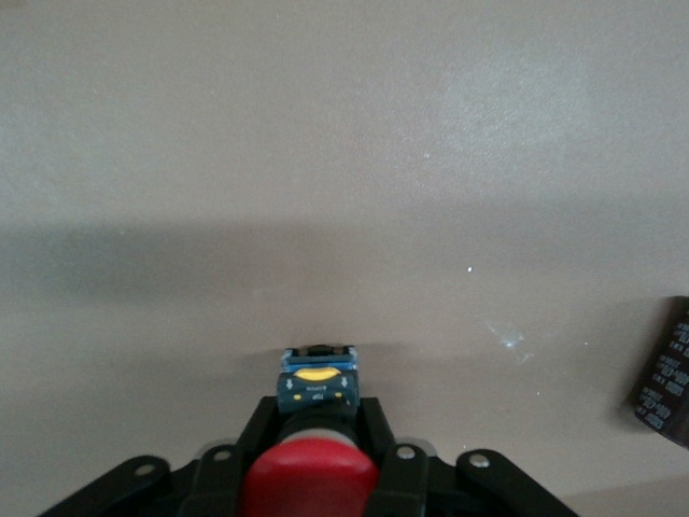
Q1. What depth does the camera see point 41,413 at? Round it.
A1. Roughly 17 cm.

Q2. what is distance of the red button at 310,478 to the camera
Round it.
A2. Roughly 11 cm.

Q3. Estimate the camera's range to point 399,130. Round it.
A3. Roughly 16 cm.

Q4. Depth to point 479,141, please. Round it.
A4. Roughly 17 cm.

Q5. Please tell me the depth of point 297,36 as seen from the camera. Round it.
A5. Roughly 15 cm.

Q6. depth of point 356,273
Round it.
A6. Roughly 17 cm.

